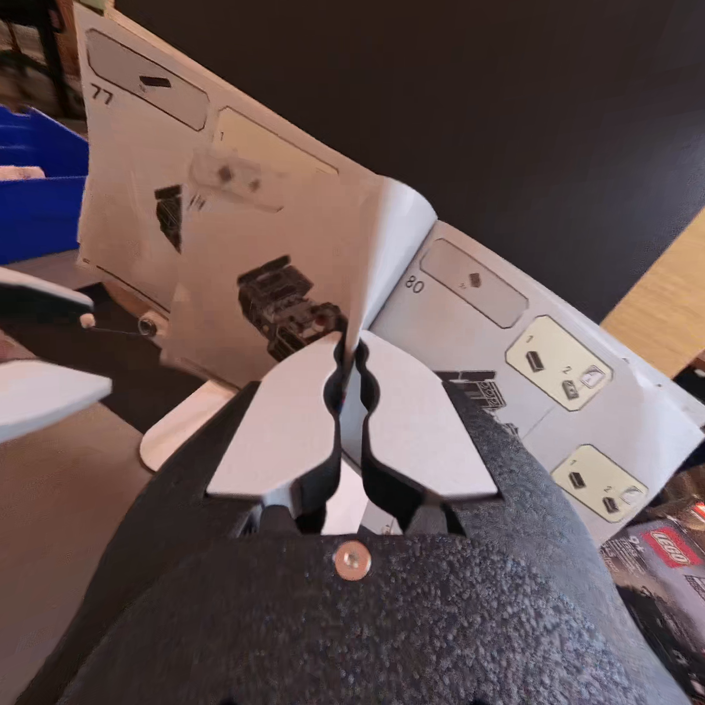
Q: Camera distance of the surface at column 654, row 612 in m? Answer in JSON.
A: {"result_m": 0.289}
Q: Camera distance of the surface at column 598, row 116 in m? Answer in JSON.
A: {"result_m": 0.120}
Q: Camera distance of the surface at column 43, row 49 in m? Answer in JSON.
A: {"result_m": 2.074}
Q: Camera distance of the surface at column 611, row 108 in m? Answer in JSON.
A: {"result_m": 0.118}
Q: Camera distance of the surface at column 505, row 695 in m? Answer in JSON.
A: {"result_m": 0.037}
